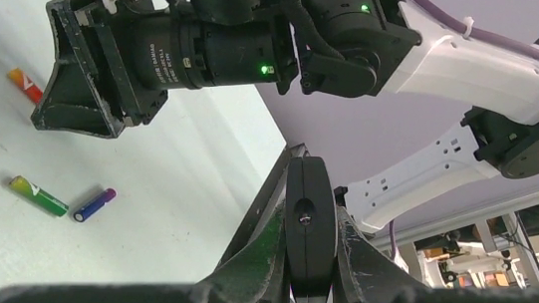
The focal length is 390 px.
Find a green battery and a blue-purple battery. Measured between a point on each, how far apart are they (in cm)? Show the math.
Green battery: pixel (20, 185), depth ≈ 28.4 cm
Blue-purple battery: pixel (109, 194), depth ≈ 35.0 cm
Offset in the image plane ≈ 3.3 cm
Depth offset = 35.0 - 28.4 = 6.6 cm
Straight-line distance = sqrt(offset in the image plane^2 + depth offset^2) = sqrt(3.3^2 + 6.6^2) = 7.4 cm
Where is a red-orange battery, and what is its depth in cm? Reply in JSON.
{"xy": [22, 81], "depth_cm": 31.4}
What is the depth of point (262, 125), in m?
0.726
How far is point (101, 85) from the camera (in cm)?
27.4
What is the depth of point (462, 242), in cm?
132.7
